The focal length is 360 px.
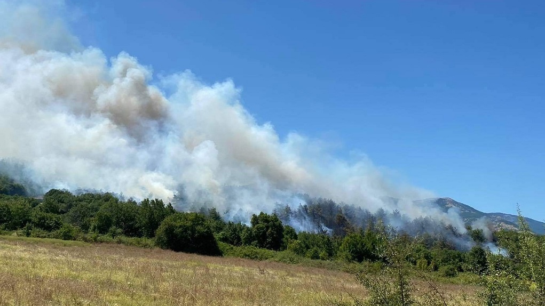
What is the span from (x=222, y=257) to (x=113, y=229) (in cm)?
3448

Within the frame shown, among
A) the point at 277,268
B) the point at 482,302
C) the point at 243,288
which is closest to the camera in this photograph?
the point at 482,302

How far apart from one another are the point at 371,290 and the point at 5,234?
224 feet

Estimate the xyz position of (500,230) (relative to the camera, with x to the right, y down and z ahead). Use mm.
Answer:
(4933, 1681, 7840)

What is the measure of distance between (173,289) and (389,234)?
11.8 m

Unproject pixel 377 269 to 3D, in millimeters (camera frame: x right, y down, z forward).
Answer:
(2369, 2641, 8203)

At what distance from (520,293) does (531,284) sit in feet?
0.98

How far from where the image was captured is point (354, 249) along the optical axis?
2911 inches

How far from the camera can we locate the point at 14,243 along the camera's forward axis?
3631cm

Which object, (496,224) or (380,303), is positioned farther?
(496,224)

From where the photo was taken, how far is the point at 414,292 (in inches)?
307

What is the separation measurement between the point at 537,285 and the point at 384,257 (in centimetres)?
277

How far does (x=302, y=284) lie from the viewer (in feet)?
80.5

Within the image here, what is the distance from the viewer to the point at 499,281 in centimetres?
709

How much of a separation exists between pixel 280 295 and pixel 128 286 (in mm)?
7384

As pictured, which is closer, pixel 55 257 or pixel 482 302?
pixel 482 302

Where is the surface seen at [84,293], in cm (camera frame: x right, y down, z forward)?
(-665, 497, 1279)

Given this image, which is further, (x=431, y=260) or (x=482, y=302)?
(x=431, y=260)

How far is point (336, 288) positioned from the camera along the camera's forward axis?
74.8 ft

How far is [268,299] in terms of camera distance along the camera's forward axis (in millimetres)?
16391

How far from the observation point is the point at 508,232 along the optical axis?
8.16m

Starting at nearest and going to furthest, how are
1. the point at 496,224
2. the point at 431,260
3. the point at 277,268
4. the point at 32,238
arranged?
the point at 496,224
the point at 277,268
the point at 32,238
the point at 431,260

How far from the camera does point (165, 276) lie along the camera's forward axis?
20969 mm
